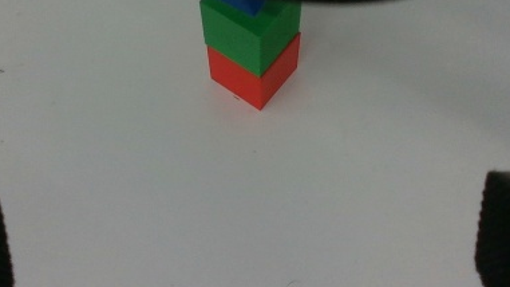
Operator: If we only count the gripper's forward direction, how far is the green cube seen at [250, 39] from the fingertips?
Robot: 11.0 in
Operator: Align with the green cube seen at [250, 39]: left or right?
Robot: Right
